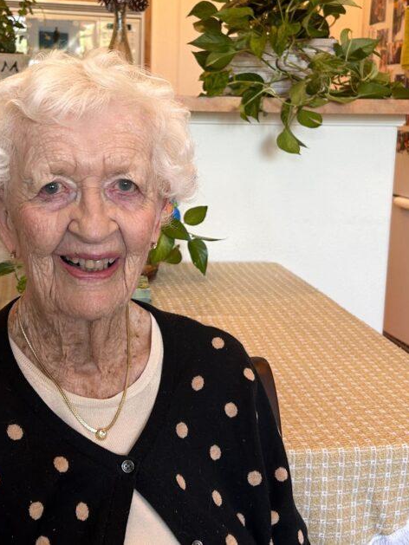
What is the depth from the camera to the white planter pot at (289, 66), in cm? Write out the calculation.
Edges: (231, 72), (333, 50)
Real size across the view ≈ 24.1 cm
Apparent size = √((333 − 231)² + (72 − 50)²) = 104 px
Focal length ≈ 830 px
Distance = focal length × real size / apparent size = 830 × 24.1 / 104 = 192.3 cm
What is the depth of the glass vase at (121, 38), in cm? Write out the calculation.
Edges: (120, 6), (127, 61)
Real size across the view ≈ 12.6 cm
Apparent size = √((127 − 120)² + (61 − 6)²) = 55 px
Distance = focal length × real size / apparent size = 830 × 12.6 / 55 = 190.1 cm
